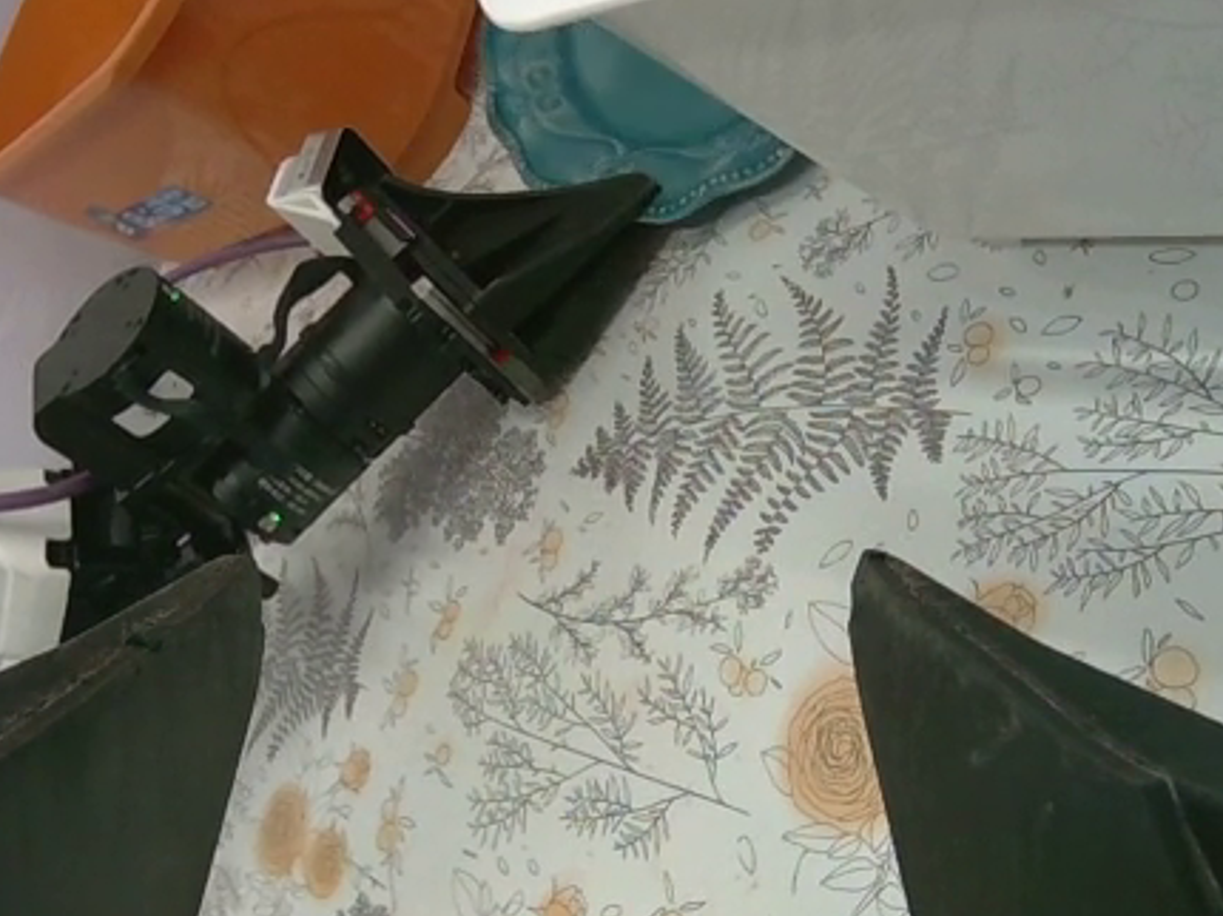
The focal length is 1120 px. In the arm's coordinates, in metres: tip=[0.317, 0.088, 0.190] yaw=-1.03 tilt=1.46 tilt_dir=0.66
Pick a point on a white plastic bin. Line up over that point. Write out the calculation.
White plastic bin: pixel (1170, 4)
Where the gripper would land: (1102, 801)
Offset right in the picture: about 0.084 m
Offset up in the picture: about 0.089 m
Picture right, in the arm's axes = (cos(yaw), sin(yaw)) = (cos(-1.03), sin(-1.03)) = (0.515, -0.857)
Picture up, in the arm's axes = (-sin(yaw), cos(yaw)) = (0.857, 0.515)
Move = offset right * picture right + offset up * picture up = 0.084 * (0.515, -0.857) + 0.089 * (0.857, 0.515) = (0.120, -0.026) m
Goal = tip + move = (0.317, 0.088) + (0.120, -0.026) = (0.437, 0.062) m
Length of the move = sqrt(0.120^2 + (-0.026)^2) = 0.123 m
Lined up before moving (within 0.02 m)? 0.123 >= 0.02, so no
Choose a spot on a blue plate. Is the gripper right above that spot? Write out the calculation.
Blue plate: pixel (581, 109)
Where the gripper would land: (1102, 801)
Offset right in the picture: about -0.141 m
Offset up in the picture: about 0.310 m
Picture right, in the arm's axes = (cos(yaw), sin(yaw)) = (cos(-1.03), sin(-1.03)) = (0.515, -0.857)
Picture up, in the arm's axes = (-sin(yaw), cos(yaw)) = (0.857, 0.515)
Move = offset right * picture right + offset up * picture up = -0.141 * (0.515, -0.857) + 0.310 * (0.857, 0.515) = (0.193, 0.280) m
Goal = tip + move = (0.317, 0.088) + (0.193, 0.280) = (0.510, 0.368) m
Length of the move = sqrt(0.193^2 + 0.280^2) = 0.340 m
Lined up (within 0.02 m)? 0.340 >= 0.02, so no
